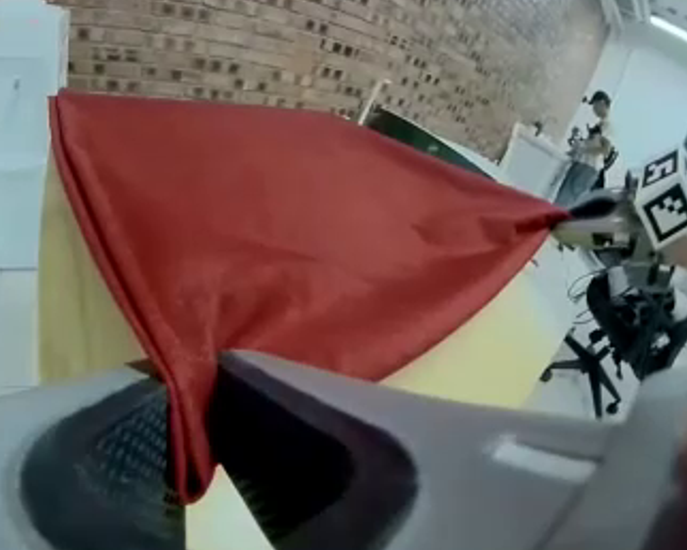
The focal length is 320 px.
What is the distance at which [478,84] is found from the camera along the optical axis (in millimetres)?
2124

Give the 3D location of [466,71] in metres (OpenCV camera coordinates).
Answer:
(0.885, -1.236, 1.944)

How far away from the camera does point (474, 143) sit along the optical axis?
2.648m

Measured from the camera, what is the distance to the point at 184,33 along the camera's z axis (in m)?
0.827

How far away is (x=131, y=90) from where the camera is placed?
2.800 ft

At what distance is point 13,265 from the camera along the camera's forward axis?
0.702m

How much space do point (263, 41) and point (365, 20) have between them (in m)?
0.528

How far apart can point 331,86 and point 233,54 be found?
54.0 cm

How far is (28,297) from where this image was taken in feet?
2.332

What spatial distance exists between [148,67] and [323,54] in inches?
30.44

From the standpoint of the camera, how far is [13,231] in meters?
0.625

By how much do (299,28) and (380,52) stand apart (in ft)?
1.640

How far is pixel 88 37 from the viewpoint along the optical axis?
625 millimetres

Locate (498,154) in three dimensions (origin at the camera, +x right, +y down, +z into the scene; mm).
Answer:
(1527, -1053, 3085)

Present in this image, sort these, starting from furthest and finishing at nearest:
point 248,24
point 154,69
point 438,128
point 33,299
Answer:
point 438,128
point 248,24
point 154,69
point 33,299

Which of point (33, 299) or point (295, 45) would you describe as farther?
point (295, 45)

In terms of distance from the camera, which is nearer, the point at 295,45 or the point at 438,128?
the point at 295,45

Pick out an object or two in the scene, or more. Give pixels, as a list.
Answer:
- tablecloth (297,235)
